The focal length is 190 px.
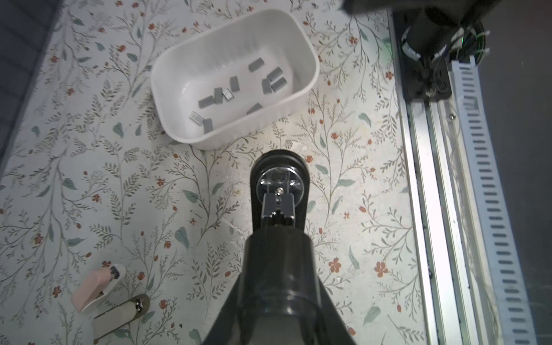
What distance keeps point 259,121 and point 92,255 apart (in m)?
0.331

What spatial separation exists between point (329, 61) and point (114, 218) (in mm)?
449

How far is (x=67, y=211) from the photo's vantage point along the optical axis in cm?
32.6

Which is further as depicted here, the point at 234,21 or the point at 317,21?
the point at 317,21

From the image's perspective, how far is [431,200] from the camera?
0.956 ft

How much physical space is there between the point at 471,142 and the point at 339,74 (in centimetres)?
23.2

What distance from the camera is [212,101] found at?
348 mm

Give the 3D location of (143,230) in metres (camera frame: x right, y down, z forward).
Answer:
(-0.212, 0.087, 0.310)

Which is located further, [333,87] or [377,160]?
[333,87]

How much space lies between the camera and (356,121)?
32.6 cm

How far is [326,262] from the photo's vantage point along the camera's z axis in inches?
11.06

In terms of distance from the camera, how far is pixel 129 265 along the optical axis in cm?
30.0

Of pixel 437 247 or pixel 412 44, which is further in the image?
pixel 412 44

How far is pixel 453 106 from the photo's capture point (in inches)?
12.58

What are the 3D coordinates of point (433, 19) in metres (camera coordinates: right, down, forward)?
(0.228, -0.207, 0.281)

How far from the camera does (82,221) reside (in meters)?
0.320

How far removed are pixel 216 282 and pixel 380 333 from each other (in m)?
0.233
